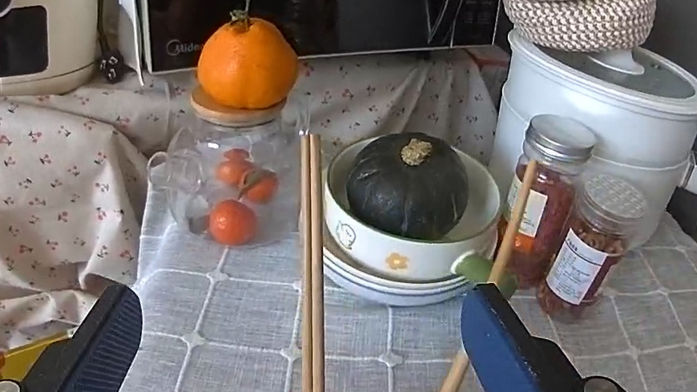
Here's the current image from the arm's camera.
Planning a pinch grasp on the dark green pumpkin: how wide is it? Around 3.8in.
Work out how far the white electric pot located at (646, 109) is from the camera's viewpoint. Around 13.6in.
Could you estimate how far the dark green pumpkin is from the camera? Around 14.5in.
